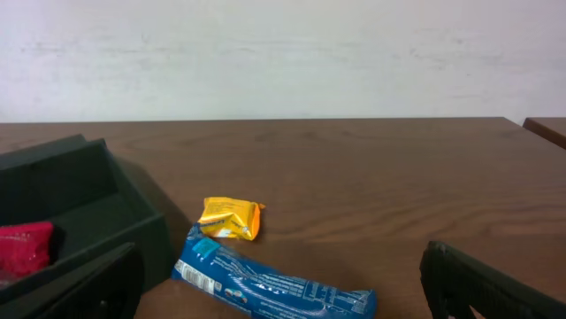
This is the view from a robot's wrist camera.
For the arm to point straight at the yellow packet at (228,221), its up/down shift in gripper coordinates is 11.8 centimeters down.
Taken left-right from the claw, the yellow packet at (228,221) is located 5.7 centimeters to the left.
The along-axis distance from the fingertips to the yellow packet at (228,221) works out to 18.0 centimeters.
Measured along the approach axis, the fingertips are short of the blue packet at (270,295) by 8.6 centimeters.
